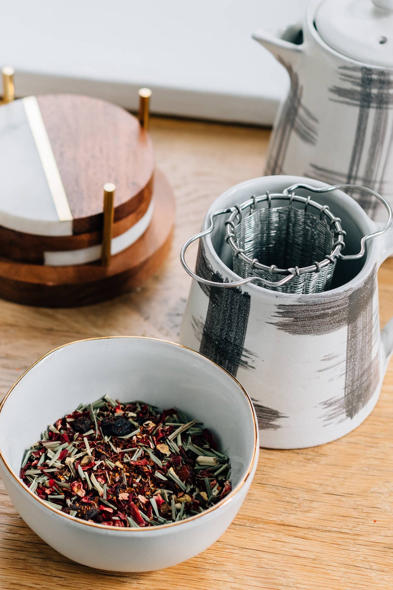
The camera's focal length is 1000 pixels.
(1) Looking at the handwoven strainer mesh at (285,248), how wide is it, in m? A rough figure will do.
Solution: 0.05 meters.
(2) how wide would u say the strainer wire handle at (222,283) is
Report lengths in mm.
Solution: 44 millimeters.
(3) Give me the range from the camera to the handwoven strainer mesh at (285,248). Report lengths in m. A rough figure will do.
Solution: 0.49 meters.
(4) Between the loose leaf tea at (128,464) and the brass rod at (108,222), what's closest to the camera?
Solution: The loose leaf tea.
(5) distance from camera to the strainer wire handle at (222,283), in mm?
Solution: 427 millimeters.
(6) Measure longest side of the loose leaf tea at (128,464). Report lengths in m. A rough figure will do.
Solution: 0.09 meters.
